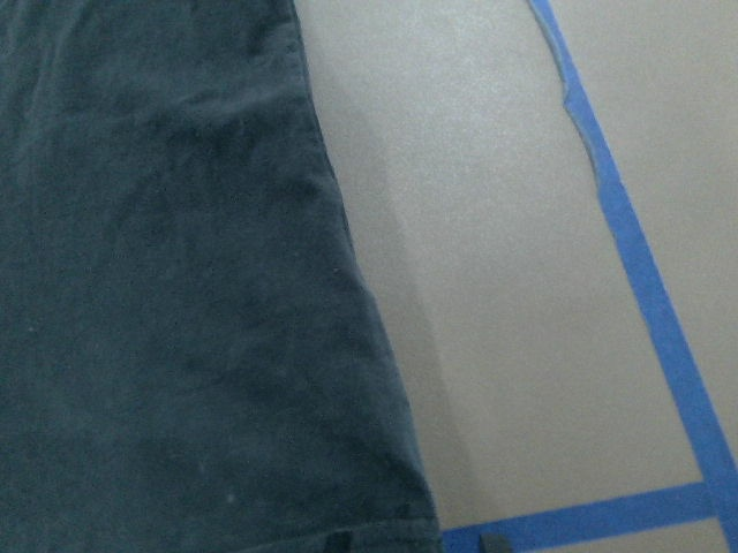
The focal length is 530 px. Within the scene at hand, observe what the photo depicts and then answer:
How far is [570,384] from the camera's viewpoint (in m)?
0.170

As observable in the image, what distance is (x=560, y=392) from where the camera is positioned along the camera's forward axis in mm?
170

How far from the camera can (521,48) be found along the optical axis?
21.5 cm

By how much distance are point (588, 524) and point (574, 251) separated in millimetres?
86

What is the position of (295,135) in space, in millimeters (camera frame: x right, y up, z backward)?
(-29, 54, -206)

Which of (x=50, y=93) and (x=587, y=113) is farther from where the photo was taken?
(x=50, y=93)

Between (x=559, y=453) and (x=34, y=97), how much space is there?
278 mm

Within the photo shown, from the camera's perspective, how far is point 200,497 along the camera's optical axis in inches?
6.94

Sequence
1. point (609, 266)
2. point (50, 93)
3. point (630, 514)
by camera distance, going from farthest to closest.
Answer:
point (50, 93) > point (609, 266) > point (630, 514)

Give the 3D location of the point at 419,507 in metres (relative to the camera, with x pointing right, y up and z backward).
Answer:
(0.014, -0.068, -0.156)

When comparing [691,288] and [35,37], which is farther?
[35,37]

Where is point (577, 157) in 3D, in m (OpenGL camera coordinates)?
(0.076, 0.043, -0.195)

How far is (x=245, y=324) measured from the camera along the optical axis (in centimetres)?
19.2

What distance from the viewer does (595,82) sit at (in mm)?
204

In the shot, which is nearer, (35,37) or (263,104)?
(263,104)

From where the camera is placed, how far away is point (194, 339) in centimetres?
19.6

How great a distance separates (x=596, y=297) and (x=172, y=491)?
156 mm

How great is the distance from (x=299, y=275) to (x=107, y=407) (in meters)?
0.085

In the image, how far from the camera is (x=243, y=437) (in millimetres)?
180

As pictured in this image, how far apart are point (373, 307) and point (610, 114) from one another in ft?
0.376

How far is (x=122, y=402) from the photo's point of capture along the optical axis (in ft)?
0.637

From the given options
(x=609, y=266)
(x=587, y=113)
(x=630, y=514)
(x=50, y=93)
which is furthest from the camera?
(x=50, y=93)
